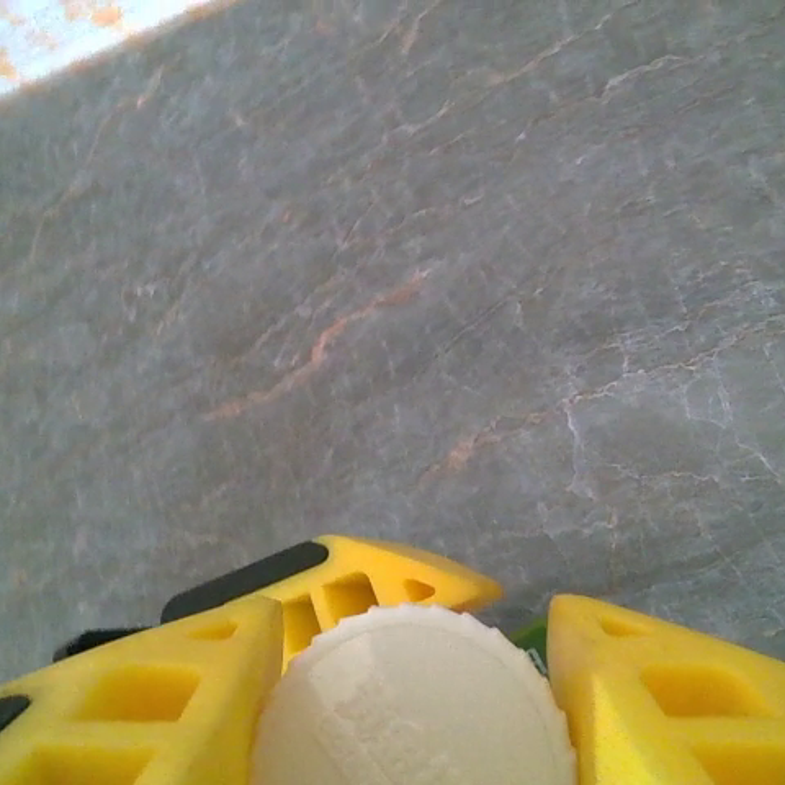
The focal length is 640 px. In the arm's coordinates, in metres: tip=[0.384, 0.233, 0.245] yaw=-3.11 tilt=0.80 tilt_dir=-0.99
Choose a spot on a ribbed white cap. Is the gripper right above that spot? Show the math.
Ribbed white cap: pixel (409, 704)
Where the gripper would land: (421, 627)
Gap right in the picture: about 0.007 m
Gap up in the picture: about -0.006 m
Picture right, in the arm's axes = (cos(yaw), sin(yaw)) = (cos(-3.11), sin(-3.11)) = (-1.000, -0.032)
Picture up, in the arm's axes = (-sin(yaw), cos(yaw)) = (0.032, -1.000)
Move = gap right * picture right + gap up * picture up = 0.007 * (-1.000, -0.032) + (-0.006) * (0.032, -1.000) = (-0.007, 0.006) m
Target = tip + move = (0.384, 0.233) + (-0.007, 0.006) = (0.377, 0.239) m
Length of the move = sqrt((-0.007)^2 + 0.006^2) = 0.009 m
Lined up (within 0.02 m)? 0.009 < 0.02, so yes
